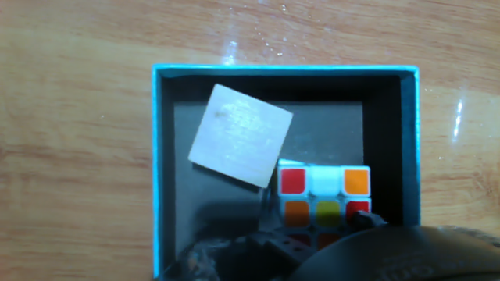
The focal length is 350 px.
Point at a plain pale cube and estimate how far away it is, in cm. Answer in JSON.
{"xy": [240, 134], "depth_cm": 20.4}
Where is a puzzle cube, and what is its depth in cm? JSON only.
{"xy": [323, 197], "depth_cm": 19.2}
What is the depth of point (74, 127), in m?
0.255
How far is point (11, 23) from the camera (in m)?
0.252
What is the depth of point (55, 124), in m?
0.254
